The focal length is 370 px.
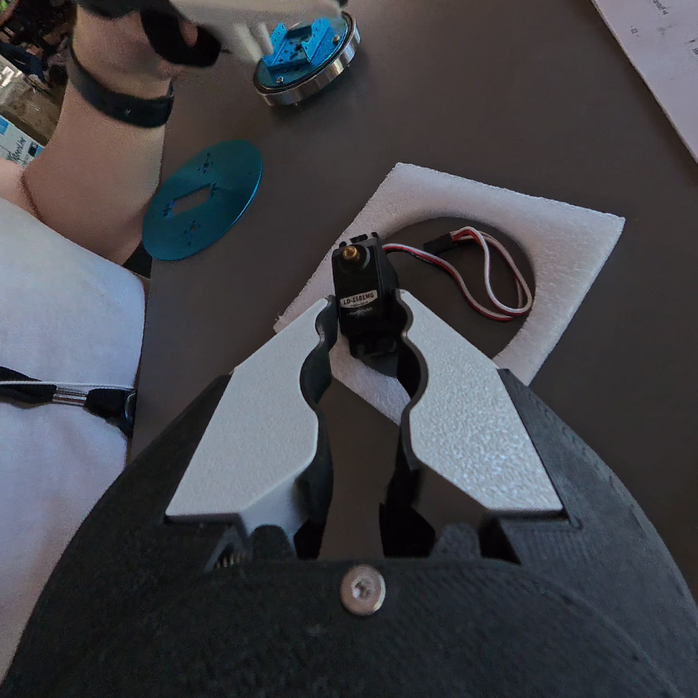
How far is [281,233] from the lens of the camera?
0.240m

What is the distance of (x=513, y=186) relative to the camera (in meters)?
0.177

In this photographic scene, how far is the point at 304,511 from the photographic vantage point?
0.248 feet

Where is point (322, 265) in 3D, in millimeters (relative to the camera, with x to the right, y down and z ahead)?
(-14, -48, 211)

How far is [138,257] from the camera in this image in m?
0.393

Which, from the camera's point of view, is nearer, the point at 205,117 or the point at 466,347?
the point at 466,347

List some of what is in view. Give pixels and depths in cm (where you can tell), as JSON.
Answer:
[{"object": "red-white-black cable", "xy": [492, 271]}, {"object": "open manual", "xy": [693, 32], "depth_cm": 16.3}, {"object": "black servo", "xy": [365, 295], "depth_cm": 14.1}, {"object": "blue disc", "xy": [204, 199], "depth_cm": 29.4}]

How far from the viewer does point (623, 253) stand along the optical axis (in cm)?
14.3

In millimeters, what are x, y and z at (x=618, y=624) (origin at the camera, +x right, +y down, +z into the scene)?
(36, 37, 50)

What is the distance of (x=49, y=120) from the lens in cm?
299.7

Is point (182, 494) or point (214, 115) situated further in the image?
point (214, 115)

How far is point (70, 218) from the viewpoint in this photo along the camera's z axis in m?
0.325

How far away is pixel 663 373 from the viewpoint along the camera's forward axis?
0.405 feet

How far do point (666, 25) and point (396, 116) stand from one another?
0.473ft

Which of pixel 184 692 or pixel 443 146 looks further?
pixel 443 146

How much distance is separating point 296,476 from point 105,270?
28.4cm

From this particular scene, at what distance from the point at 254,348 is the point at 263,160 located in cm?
15.9

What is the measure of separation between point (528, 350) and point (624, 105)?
0.135 m
